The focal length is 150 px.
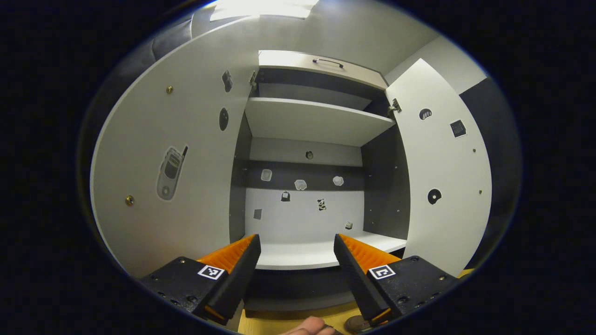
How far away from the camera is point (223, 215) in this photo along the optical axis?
215 mm

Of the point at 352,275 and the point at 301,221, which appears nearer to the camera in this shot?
the point at 352,275

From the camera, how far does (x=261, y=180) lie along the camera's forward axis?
53.0 centimetres

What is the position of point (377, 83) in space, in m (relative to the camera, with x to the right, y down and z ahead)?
(0.300, -0.369, 0.407)

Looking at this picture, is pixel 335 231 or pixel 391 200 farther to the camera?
pixel 335 231

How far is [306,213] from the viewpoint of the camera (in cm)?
53.1

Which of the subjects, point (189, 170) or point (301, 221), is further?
point (301, 221)

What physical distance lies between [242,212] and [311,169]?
0.31 metres

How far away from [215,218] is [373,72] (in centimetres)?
75.2

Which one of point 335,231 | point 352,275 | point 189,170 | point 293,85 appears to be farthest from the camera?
point 335,231

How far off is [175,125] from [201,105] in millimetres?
50

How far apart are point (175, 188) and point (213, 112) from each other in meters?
0.12

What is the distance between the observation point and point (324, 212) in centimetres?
54.1

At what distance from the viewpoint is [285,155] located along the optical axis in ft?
1.84

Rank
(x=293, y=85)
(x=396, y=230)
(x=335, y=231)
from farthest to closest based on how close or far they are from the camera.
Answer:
1. (x=335, y=231)
2. (x=293, y=85)
3. (x=396, y=230)

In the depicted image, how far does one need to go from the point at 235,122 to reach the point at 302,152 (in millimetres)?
349

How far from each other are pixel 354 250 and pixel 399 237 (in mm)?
379

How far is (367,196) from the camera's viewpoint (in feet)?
1.82

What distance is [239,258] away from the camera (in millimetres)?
94

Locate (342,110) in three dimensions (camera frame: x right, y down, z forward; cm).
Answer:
(12.4, -19.0, 37.0)

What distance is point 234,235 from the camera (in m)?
0.34

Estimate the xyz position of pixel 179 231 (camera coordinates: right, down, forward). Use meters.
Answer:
(-0.106, 0.062, 0.091)

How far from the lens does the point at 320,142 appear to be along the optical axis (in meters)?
0.60
